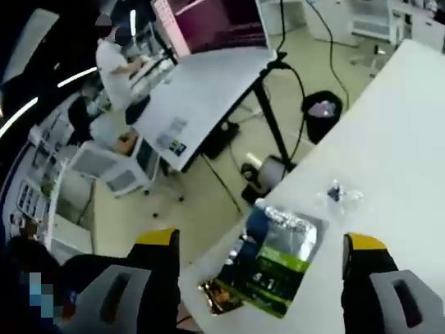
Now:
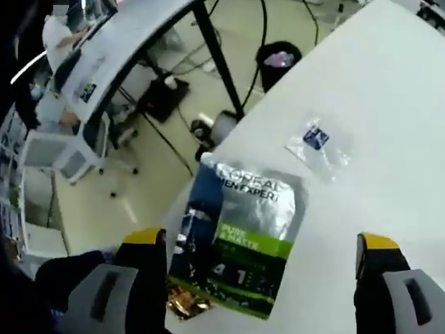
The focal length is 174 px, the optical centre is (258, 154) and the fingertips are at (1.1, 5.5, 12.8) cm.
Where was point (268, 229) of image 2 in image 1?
[295, 252]
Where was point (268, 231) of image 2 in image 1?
[295, 254]
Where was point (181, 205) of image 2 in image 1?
[236, 233]
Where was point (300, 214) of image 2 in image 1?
[317, 245]
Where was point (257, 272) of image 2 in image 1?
[282, 281]
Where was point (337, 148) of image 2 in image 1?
[351, 201]
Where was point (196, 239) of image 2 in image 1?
[244, 255]
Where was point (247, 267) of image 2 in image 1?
[276, 277]
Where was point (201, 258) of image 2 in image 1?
[245, 268]
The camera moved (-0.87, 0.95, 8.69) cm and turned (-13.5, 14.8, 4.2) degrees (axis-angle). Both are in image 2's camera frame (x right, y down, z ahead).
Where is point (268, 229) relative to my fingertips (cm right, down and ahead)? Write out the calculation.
Match in image 1: (295, 252)
Lens distortion: too large to triangulate
Estimated depth ~ 15.2 cm
Right of the camera ~ 0.9 cm
Down from the camera ~ 7.0 cm
From the fingertips = (right, down, depth) - fingertips = (0.9, 7.0, 15.2) - (1.1, 5.5, 12.8) = (-0.2, 1.5, 2.4) cm
Between the fingers? no
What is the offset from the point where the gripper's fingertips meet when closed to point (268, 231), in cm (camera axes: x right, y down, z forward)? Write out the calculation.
Match in image 1: (295, 254)
Lens distortion: too large to triangulate
Estimated depth ~ 15.1 cm
Right of the camera ~ 0.9 cm
Down from the camera ~ 7.2 cm
From the fingertips = (right, down, depth) - fingertips = (0.9, 7.2, 15.1) - (1.1, 5.5, 12.8) = (-0.2, 1.7, 2.3) cm
Between the fingers? no
